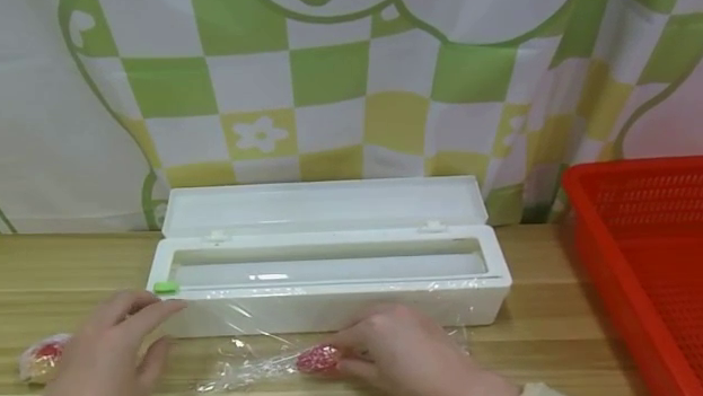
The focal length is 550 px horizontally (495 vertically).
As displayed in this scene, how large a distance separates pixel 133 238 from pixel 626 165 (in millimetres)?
573

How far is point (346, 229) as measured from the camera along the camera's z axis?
56.5 cm

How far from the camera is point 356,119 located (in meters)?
0.604

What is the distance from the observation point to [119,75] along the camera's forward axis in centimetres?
50.8

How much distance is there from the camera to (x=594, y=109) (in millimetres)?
590

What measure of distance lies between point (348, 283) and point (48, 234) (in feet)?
1.341

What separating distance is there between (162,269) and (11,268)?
0.241 meters

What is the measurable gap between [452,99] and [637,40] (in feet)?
0.543

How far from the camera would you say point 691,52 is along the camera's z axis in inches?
20.91

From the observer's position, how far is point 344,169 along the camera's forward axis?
653 mm

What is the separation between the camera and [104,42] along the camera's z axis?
48.3 cm

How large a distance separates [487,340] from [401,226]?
0.511 ft

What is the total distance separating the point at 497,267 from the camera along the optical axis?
0.529 m

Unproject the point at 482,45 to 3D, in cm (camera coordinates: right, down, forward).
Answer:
(11.6, -14.8, 52.1)

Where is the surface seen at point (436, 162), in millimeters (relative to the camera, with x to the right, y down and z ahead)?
(90, -41, 607)

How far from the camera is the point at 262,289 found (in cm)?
50.2

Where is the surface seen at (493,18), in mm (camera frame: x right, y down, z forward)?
(119, -166, 501)
